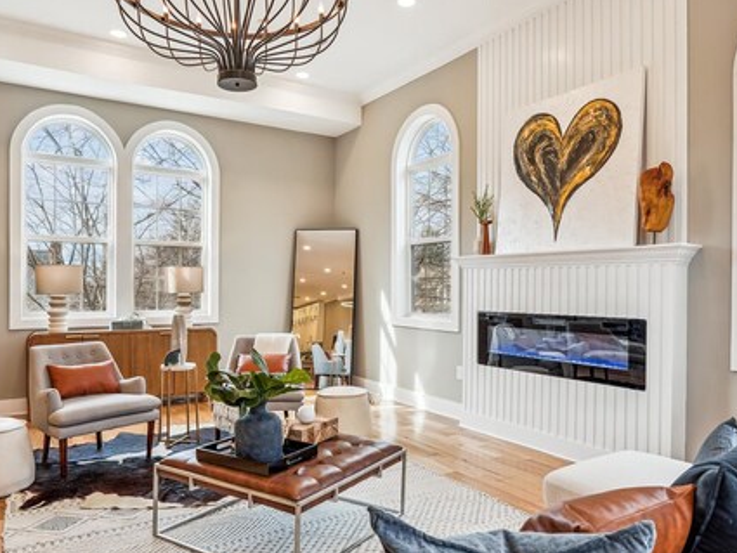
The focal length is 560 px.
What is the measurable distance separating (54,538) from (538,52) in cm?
446

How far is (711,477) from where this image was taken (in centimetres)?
103

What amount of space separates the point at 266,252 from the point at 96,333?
2.12m

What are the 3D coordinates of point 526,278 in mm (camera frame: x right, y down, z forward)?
(1193, 19, 4230)

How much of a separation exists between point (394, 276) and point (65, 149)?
11.3ft

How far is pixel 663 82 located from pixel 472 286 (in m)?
1.99

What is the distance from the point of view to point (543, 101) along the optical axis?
429cm

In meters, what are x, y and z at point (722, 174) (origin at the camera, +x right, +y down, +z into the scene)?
(2.07, -0.59, 3.30)

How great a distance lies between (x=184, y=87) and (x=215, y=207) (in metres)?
1.29

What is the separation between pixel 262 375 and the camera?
240 cm

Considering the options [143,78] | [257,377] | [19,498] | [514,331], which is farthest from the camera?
[143,78]

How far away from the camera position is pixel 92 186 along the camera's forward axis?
5623mm

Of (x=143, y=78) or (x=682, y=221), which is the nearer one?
(x=682, y=221)

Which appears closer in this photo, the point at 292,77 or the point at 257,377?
the point at 257,377

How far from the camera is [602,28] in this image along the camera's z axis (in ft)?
13.0

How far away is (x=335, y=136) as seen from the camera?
6966mm

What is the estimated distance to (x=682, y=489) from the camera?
3.43 feet

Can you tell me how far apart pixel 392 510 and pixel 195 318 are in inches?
149

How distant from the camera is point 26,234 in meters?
5.27

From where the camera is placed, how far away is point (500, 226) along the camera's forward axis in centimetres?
458

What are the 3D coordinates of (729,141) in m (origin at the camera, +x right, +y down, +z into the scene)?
(2.09, -0.78, 3.28)

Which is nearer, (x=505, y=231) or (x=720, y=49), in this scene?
(x=720, y=49)

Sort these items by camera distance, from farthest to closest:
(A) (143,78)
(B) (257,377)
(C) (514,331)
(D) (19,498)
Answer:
(A) (143,78)
(C) (514,331)
(D) (19,498)
(B) (257,377)
